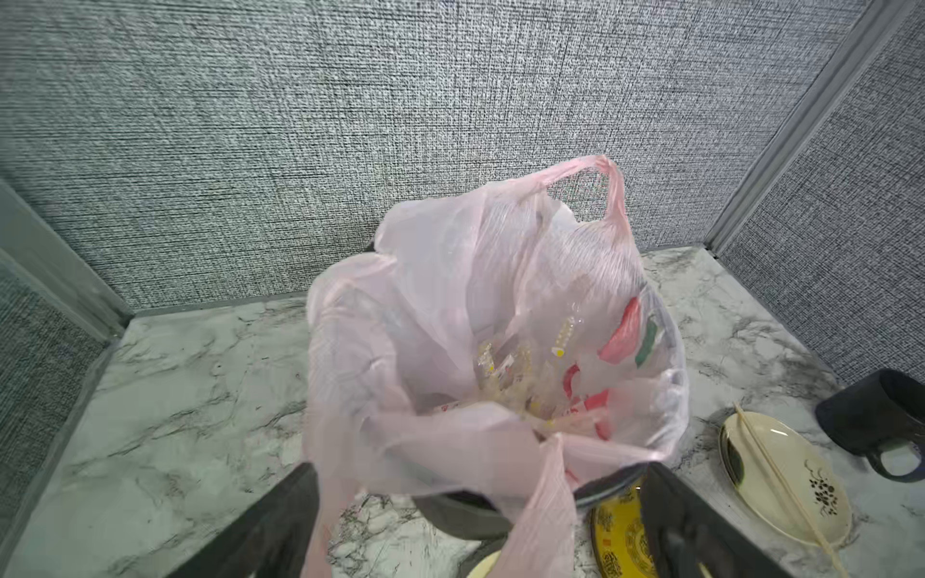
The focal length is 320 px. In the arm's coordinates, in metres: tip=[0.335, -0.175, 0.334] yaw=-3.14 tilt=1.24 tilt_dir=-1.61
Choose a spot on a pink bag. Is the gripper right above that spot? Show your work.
Pink bag: pixel (486, 263)
Spot straight below the gripper: below the image
Offset right in the image ≈ 0.024 m
Offset up in the image ≈ 0.205 m
Image right, in the arm's axes = (cos(yaw), sin(yaw)) = (cos(-3.14), sin(-3.14)) = (-1.000, -0.002)
Image up, in the arm's axes = (-sin(yaw), cos(yaw)) = (0.002, -1.000)
Move = offset right × image right + offset up × image up = 0.024 × (-1.000, -0.002) + 0.205 × (0.002, -1.000) = (-0.024, -0.205) m
New position = tip + move = (0.335, -0.175) + (-0.024, -0.205) = (0.311, -0.380) m
Distance to move = √((-0.024)² + (-0.205)²) = 0.206 m
Lined up (within 0.02 m)? 0.206 ≥ 0.02, so no
